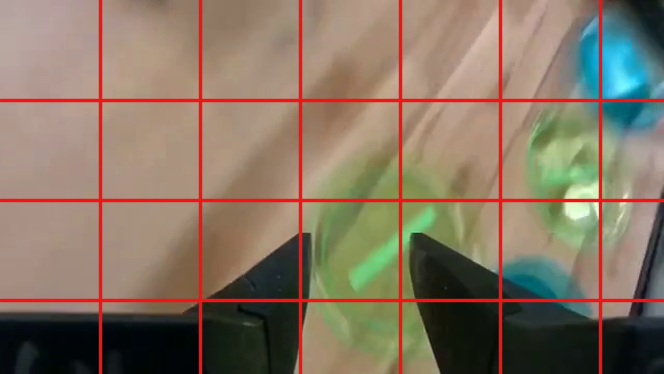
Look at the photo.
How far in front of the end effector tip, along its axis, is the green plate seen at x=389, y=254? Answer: 13.3 cm
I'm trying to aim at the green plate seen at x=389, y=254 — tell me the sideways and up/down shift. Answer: 3.3 cm right; 8.2 cm down
